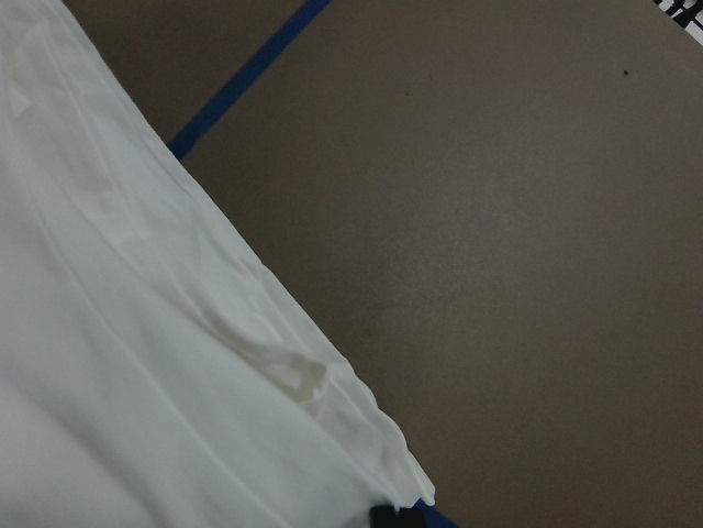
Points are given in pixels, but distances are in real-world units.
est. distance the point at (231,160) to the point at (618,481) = 10.8 inches
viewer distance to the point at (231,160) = 10.0 inches
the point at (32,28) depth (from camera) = 9.2 inches
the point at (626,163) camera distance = 13.4 inches
